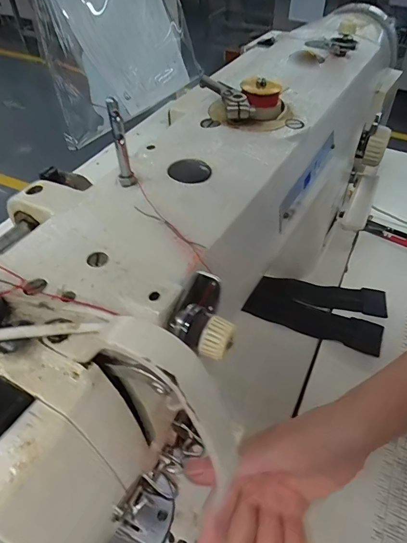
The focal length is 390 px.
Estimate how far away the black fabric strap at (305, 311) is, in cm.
40.1
